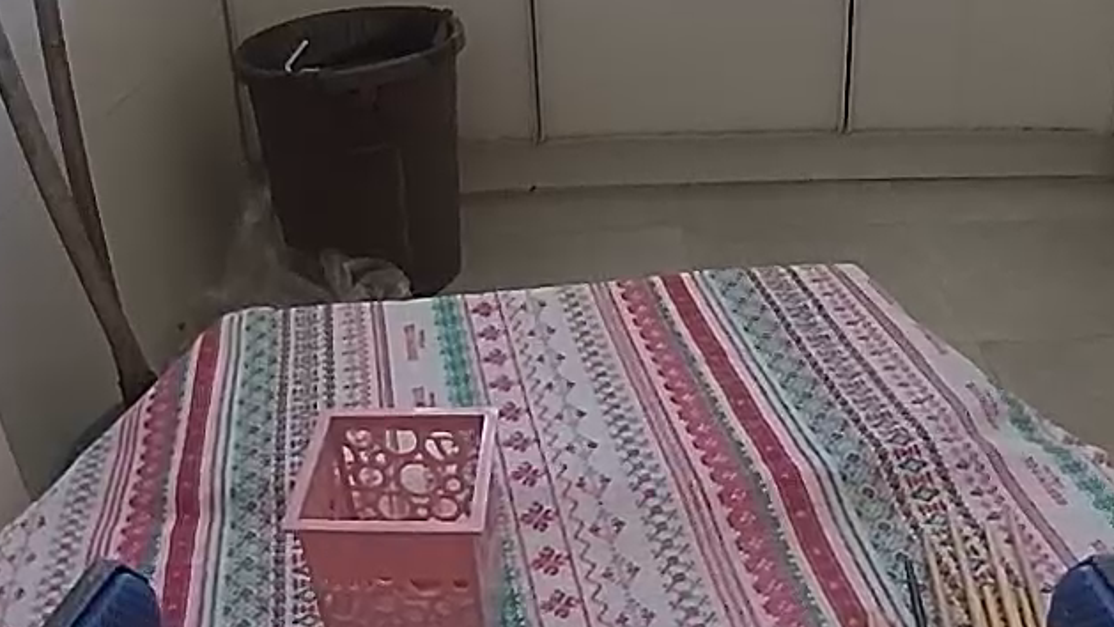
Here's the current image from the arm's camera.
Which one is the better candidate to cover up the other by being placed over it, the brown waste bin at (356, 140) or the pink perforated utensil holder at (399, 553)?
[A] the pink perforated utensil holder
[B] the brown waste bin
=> [B]
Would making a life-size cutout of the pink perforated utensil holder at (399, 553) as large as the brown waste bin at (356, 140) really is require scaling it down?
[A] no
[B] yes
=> [A]
